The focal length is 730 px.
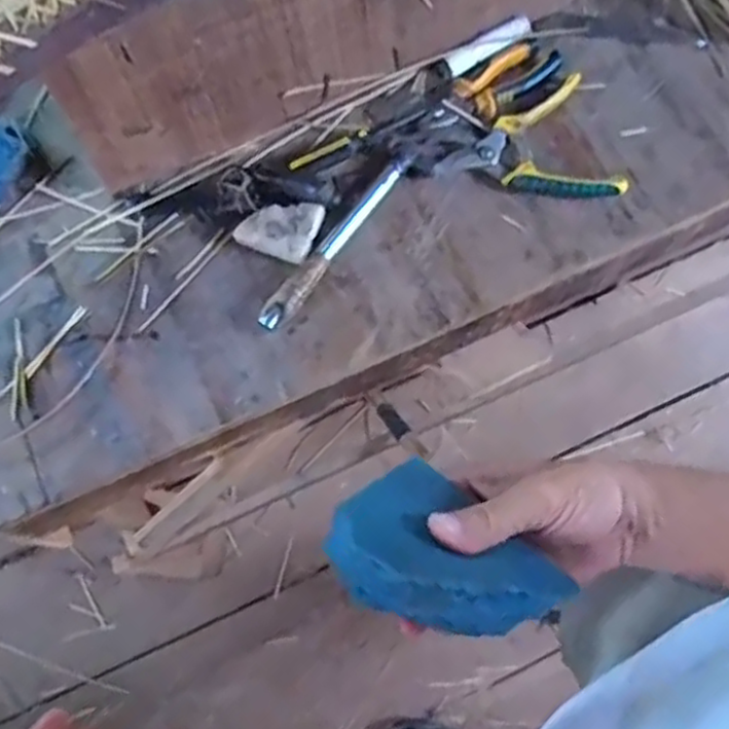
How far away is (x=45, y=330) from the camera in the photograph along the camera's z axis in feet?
2.243

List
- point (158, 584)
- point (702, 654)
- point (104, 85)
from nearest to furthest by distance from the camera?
point (702, 654) < point (104, 85) < point (158, 584)

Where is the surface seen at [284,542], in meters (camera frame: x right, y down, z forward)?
(-0.143, 0.319, 1.305)

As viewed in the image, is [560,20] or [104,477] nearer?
[104,477]

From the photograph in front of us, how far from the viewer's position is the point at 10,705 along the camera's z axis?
1.232 m

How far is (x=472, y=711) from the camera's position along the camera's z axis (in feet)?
3.963

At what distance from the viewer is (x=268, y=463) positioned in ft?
4.250

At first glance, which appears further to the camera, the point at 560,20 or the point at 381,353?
the point at 560,20

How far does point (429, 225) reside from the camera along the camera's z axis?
0.717m

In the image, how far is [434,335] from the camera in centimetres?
68.1

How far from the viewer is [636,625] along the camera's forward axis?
686 millimetres

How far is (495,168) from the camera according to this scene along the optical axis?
72.5cm

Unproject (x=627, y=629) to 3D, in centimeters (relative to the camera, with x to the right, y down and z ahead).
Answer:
(25.4, 25.6, 69.0)

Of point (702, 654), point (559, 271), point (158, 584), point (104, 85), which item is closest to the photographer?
point (702, 654)

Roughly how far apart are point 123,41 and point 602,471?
1.678 ft

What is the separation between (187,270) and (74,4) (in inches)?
9.07

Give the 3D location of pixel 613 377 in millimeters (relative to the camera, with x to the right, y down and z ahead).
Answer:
(455, 25, 1332)

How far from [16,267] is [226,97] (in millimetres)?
254

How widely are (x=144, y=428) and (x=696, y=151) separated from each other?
59.0 cm

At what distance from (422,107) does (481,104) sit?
59mm

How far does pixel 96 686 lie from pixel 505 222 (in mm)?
1013

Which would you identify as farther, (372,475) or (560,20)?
(372,475)

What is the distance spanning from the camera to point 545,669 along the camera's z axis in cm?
122.3
